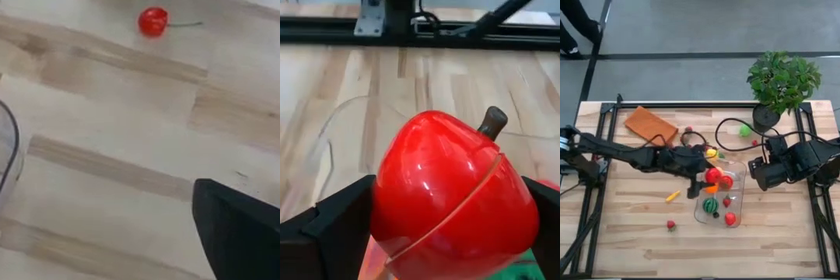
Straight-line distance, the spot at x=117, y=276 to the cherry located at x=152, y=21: 0.221 m.
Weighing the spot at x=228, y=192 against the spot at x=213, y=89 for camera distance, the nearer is the spot at x=228, y=192.
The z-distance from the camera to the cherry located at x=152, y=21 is 0.345 m.
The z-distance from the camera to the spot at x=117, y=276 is 0.329 m.
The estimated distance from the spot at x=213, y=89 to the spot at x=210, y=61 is 0.026 m.
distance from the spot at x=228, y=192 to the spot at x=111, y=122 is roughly 0.249 m
